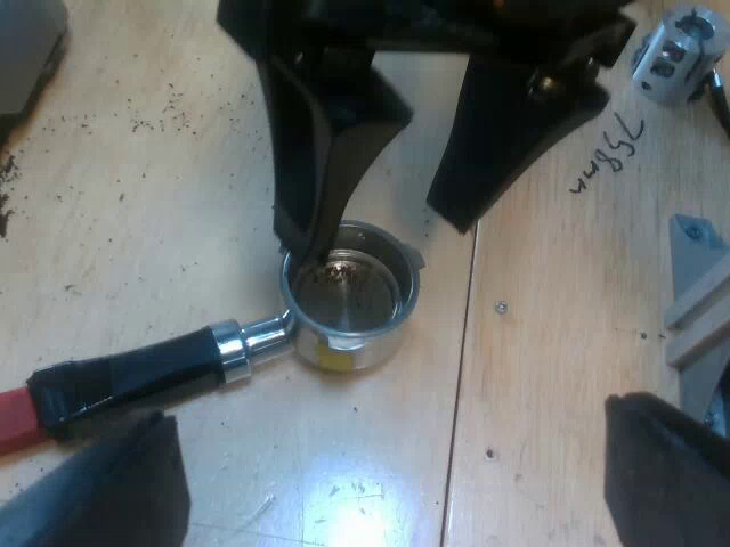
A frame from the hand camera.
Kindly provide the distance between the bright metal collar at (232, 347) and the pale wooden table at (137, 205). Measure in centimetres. approx. 10.1 cm
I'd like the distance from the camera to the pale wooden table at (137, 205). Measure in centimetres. approx. 34.1 cm
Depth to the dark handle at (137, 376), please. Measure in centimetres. approx. 27.6 cm
